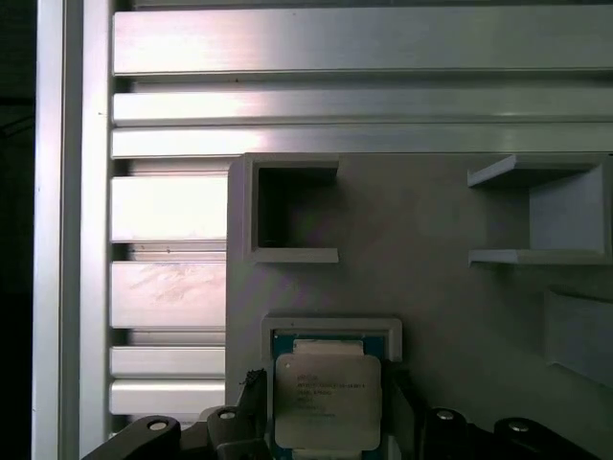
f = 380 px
What's the distance between the cpu at <328, 401> and the spot at pixel <429, 144>?
=> approximately 12.2 centimetres
Need depth of the grey plastic tray at <441, 297> from the camera.
=> approximately 16.8 centimetres
How far is it from the spot at pixel <119, 206> over to the grey plastic tray at <441, 297>?
=> approximately 15.4 centimetres
What's the distance between the spot at pixel <533, 222> and the spot at pixel <492, 258>?
=> approximately 3.6 centimetres
camera to the cpu at <328, 401> distance pls
=> approximately 15.0 centimetres
Which is closer to where the photo was taken from, the spot at pixel <492, 258> or the spot at pixel <429, 144>?
=> the spot at pixel <492, 258>
So how far away from us is the spot at pixel <448, 346> in this picture?
=> approximately 16.7 centimetres
Depth estimate for the spot at pixel <111, 218>, please.
=> approximately 18.0 centimetres
